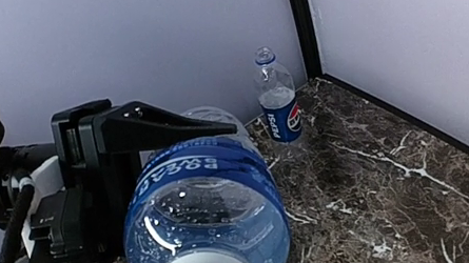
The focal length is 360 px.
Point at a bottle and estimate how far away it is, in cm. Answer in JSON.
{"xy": [206, 223], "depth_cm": 11.5}
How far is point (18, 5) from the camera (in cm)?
51.9
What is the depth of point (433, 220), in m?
0.45
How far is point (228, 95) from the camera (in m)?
0.79
